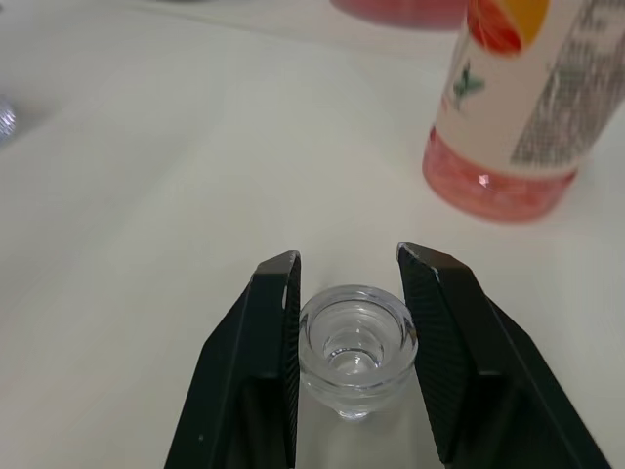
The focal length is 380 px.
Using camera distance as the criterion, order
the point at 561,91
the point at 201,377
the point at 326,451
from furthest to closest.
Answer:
the point at 561,91 → the point at 326,451 → the point at 201,377

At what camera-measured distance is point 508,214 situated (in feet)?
0.519

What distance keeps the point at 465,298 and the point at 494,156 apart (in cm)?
9.5

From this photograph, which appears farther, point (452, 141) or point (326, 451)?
point (452, 141)

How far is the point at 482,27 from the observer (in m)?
0.127

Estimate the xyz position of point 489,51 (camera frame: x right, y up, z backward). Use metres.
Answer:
(0.060, 0.061, -0.129)

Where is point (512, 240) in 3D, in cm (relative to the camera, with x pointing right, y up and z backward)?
(8.0, -0.4, -15.3)

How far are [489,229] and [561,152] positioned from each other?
0.038m

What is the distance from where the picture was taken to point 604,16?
0.106 metres

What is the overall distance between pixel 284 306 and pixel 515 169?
0.382 feet

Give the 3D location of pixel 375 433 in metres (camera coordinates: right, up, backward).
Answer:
(0.016, -0.053, -0.099)

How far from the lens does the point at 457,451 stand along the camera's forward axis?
6.8 cm

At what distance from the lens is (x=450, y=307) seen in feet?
0.225

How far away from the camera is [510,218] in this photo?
159 mm

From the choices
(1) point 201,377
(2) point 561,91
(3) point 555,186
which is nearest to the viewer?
(1) point 201,377

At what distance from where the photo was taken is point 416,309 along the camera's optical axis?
0.088m

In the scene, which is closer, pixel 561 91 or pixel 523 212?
pixel 561 91

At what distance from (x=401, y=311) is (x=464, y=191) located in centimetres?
8.8

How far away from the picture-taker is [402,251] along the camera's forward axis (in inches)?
4.07

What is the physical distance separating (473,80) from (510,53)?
0.017 meters

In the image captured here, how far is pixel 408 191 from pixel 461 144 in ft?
0.101

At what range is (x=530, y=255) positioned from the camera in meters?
0.148

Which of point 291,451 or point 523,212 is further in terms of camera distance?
point 523,212
